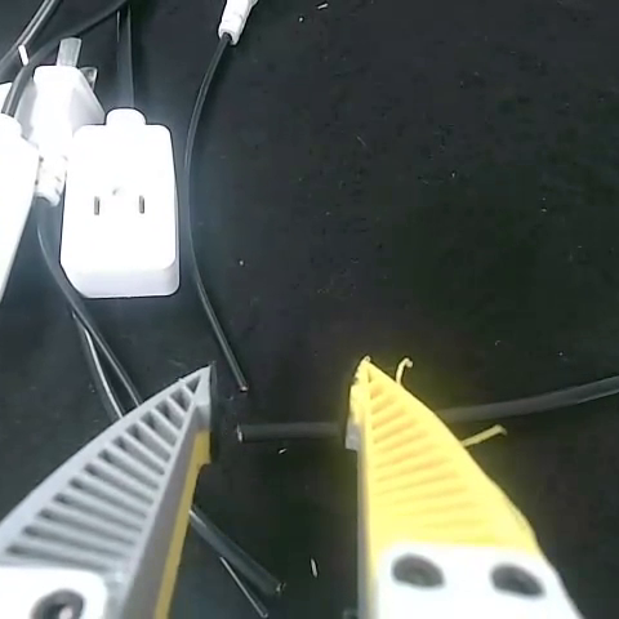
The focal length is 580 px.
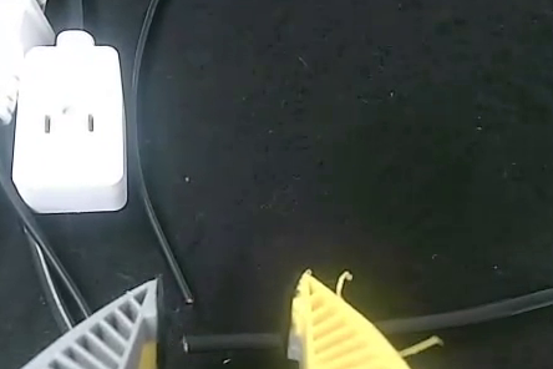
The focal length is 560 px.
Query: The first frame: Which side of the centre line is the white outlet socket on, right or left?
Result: left
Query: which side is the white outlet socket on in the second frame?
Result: left
